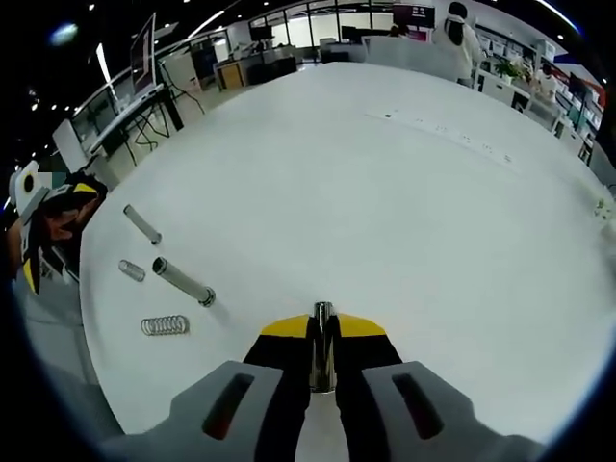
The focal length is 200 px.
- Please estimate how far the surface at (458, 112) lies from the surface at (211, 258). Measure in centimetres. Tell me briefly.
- About 52.9 cm apart.
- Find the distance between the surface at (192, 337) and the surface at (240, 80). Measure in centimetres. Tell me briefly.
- 512.3 cm or so.
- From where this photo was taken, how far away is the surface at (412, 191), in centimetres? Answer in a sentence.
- The depth is 18.3 cm.
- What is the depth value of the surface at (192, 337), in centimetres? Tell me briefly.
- Close to 12.1 cm.
